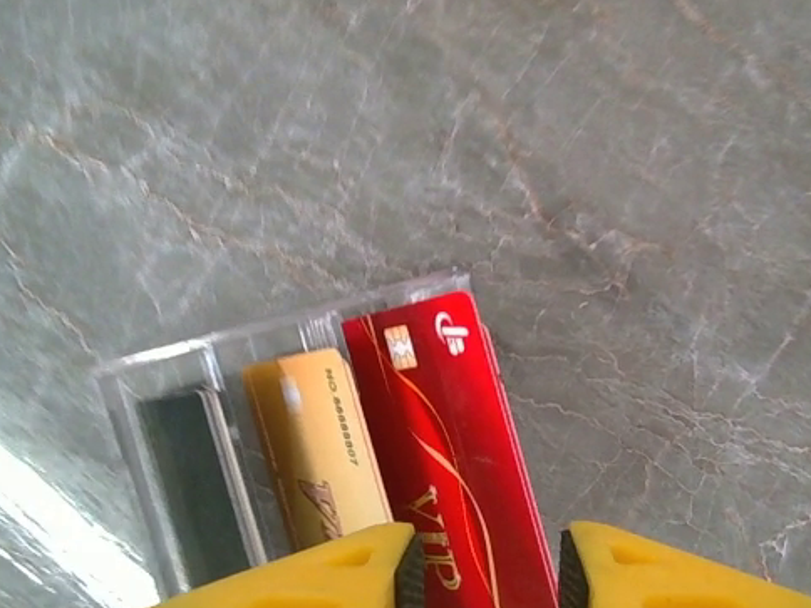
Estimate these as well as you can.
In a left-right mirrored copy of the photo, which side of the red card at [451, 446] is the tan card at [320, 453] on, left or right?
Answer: Right.
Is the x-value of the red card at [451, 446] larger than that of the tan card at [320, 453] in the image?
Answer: Yes.
